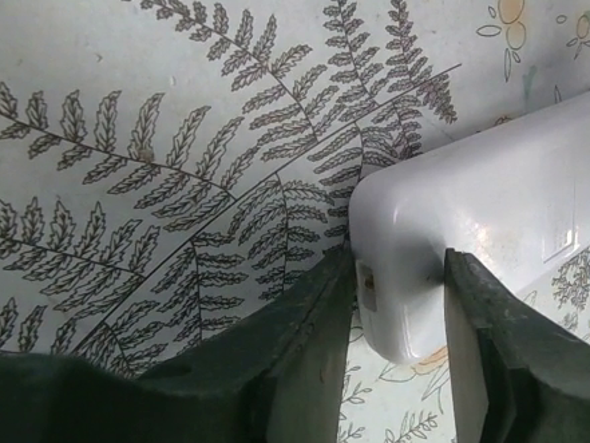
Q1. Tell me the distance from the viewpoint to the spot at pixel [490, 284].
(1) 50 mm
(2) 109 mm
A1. (2) 109 mm

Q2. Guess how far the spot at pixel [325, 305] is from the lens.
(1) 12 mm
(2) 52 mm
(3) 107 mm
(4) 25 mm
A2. (3) 107 mm

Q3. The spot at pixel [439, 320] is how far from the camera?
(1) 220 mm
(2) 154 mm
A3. (2) 154 mm

